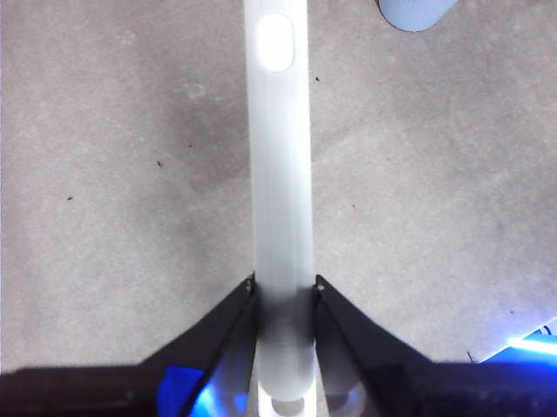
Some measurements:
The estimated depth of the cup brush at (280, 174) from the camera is 4 inches.
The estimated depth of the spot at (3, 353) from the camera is 12 inches.
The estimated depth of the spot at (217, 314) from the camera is 4 inches.
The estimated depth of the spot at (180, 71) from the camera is 13 inches.
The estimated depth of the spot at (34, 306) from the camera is 12 inches.
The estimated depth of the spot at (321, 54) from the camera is 13 inches.
